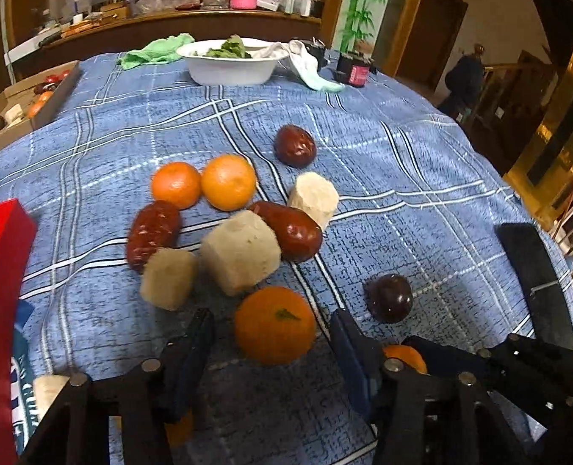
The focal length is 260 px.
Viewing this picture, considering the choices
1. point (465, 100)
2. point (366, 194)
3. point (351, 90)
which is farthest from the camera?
point (465, 100)

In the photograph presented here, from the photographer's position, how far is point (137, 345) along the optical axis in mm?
105

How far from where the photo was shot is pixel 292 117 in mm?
245

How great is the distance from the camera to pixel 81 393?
4.9cm

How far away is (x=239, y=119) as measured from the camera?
0.245 m

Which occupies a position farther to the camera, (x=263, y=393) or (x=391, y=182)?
(x=391, y=182)

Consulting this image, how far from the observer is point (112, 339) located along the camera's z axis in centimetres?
10.4

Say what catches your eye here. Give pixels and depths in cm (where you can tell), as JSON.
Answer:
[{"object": "dark jar", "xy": [353, 71], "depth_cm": 37.9}, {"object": "dark plum-like fruit", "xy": [390, 297], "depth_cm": 12.9}, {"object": "black phone", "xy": [535, 282]}, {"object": "white bowl", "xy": [233, 69], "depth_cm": 26.2}, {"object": "tangerine", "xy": [275, 323], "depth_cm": 10.1}, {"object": "blue checked tablecloth", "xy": [400, 181], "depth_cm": 23.3}]

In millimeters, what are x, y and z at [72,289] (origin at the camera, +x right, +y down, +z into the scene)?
(-126, 32, 113)

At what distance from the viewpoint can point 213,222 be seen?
163 mm

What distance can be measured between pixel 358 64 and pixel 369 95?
0.205 feet

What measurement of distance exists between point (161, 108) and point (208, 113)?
0.056 meters

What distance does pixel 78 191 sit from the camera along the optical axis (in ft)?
0.518

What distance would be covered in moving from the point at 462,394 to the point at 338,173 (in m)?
0.192

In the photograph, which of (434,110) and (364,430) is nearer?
(364,430)

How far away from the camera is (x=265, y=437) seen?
91 mm

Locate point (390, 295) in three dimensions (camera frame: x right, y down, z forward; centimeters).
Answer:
(5.6, 3.3, 12.9)

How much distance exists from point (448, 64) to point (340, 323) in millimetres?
5150
